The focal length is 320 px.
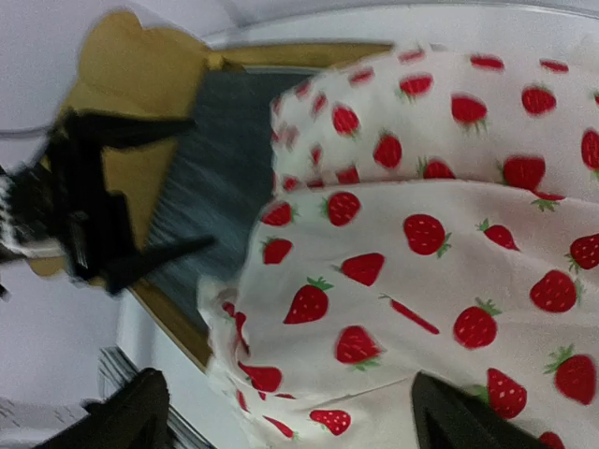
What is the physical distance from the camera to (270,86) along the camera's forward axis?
352 mm

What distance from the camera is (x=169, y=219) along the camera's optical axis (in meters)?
0.436

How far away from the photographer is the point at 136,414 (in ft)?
0.248

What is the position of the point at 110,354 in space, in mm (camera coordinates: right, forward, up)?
(-425, 630, -304)

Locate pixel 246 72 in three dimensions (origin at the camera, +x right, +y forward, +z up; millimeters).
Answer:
(-59, 380, 196)

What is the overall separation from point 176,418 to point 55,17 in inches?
30.52

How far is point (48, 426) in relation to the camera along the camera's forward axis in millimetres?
336

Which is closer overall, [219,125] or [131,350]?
[219,125]

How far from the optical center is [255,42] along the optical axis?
48.9 centimetres

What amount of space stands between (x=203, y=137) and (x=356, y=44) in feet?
0.766

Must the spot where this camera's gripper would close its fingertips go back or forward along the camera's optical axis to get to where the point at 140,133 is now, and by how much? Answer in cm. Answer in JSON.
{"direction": "forward", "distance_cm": 10.3}

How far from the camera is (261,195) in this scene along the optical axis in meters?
0.338

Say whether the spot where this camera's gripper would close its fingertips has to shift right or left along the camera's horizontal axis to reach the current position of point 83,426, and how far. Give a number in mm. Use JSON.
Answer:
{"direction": "left", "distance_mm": 51}

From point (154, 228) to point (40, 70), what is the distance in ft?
1.233

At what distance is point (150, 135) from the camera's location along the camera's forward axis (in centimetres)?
20.1

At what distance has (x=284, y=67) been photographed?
1.126 feet

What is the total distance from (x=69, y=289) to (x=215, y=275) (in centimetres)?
40.4

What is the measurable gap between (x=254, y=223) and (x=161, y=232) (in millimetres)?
184

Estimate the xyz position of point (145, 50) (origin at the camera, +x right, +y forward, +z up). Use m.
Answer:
(-0.194, 0.352, 0.231)

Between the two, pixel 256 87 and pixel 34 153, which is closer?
pixel 256 87

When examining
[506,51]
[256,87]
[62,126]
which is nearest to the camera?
[62,126]

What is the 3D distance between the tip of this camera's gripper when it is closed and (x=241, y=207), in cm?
27.7

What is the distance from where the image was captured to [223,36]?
1.809 feet

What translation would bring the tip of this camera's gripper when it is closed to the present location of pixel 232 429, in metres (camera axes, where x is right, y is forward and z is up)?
(-0.091, 0.325, -0.261)

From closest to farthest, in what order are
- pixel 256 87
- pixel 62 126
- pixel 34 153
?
pixel 62 126, pixel 256 87, pixel 34 153

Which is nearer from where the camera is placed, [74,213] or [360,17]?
[74,213]

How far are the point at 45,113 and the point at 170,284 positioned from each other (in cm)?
40.0
